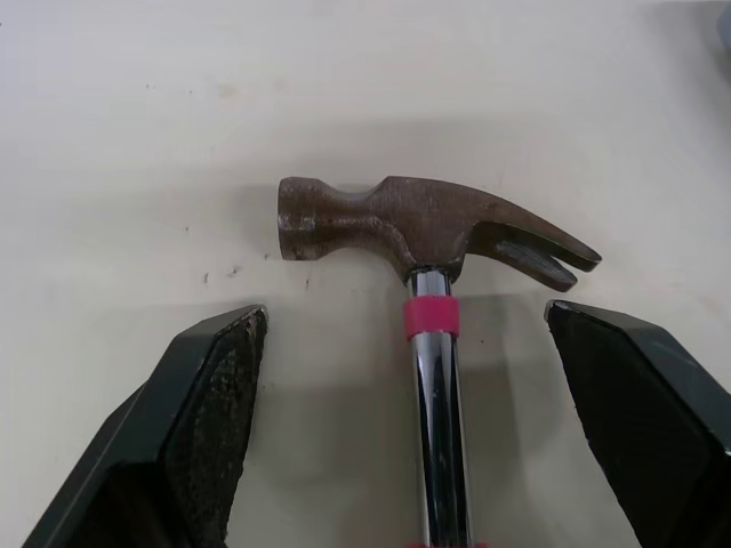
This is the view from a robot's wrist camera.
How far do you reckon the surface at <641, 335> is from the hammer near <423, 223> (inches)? Estimated: 2 inches.
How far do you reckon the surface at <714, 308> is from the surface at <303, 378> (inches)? Estimated: 4 inches.
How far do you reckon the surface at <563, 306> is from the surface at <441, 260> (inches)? Estimated: 1 inch.
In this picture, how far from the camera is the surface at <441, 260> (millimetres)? The camera is 95 millimetres from the surface at <441, 260>.
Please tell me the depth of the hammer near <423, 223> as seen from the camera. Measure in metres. The depth is 0.10 metres.
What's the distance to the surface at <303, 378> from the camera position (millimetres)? Somewhere near 103 millimetres.
